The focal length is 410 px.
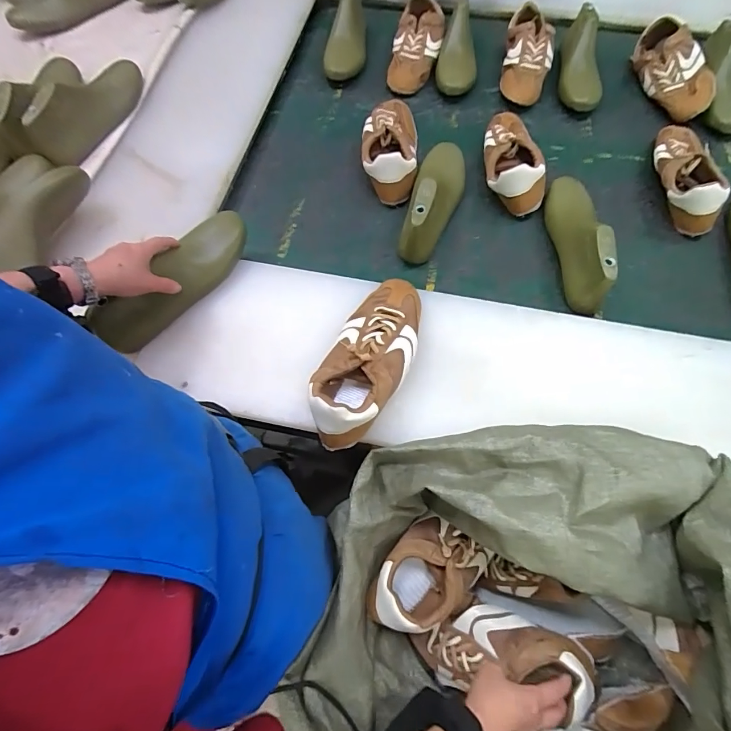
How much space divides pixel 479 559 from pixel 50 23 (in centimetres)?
132.1

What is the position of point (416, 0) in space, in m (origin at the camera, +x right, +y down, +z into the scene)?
(0.113, -0.807, 0.898)

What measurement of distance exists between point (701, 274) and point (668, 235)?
0.095m

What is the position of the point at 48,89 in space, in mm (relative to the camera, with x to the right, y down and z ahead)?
(-518, -451, 663)

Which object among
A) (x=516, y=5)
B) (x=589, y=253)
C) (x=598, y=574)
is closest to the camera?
(x=598, y=574)

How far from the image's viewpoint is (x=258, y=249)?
0.701m

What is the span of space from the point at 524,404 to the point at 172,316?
51.7 centimetres

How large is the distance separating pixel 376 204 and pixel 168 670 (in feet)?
2.394

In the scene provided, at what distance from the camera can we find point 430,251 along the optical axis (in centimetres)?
67.0

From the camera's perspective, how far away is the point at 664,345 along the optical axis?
580 millimetres

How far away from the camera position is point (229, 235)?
2.006ft

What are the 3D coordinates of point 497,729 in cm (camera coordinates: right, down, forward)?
(12.7, 34.9, 39.0)

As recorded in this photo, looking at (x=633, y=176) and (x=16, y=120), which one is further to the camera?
(x=633, y=176)

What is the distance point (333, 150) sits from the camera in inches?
31.82

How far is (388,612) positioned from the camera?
47.1cm

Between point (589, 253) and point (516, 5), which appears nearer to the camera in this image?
point (589, 253)

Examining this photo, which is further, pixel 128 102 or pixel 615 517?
pixel 128 102

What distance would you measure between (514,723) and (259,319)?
56.5 centimetres

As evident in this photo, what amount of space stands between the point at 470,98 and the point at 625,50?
15.70 inches

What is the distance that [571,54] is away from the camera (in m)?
0.851

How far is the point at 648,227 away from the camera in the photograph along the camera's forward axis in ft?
2.426

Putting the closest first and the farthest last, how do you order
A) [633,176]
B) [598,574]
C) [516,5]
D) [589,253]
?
[598,574] < [589,253] < [633,176] < [516,5]

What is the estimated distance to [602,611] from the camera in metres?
0.555
